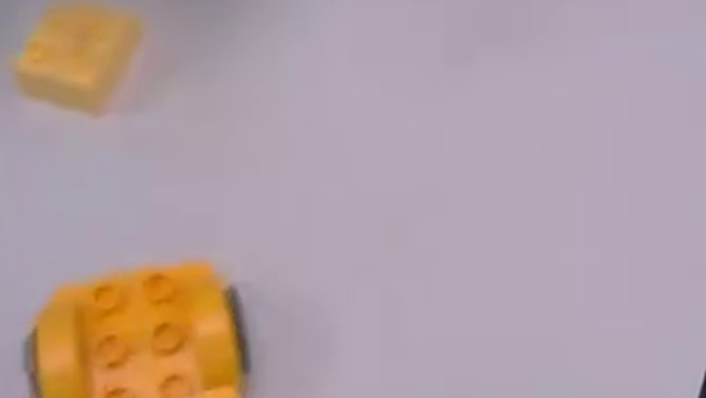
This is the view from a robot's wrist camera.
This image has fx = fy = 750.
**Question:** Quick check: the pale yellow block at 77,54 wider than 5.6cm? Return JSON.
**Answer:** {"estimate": false}

